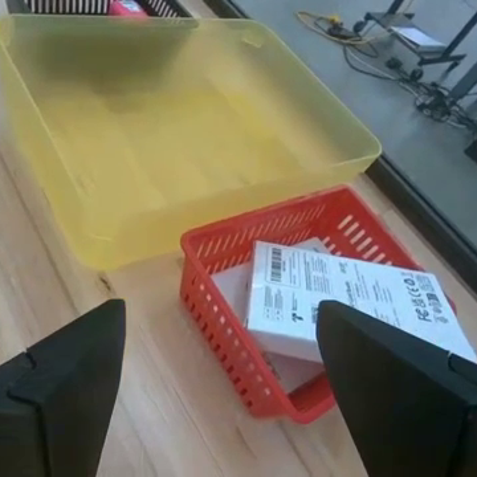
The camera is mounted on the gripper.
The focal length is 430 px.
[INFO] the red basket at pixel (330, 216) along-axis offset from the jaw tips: 210mm
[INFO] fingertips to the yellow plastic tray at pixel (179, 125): 14mm to the left; 17mm up; 305mm forward
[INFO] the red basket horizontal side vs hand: Right
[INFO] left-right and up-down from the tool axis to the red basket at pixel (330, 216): 99mm to the right; 40mm down
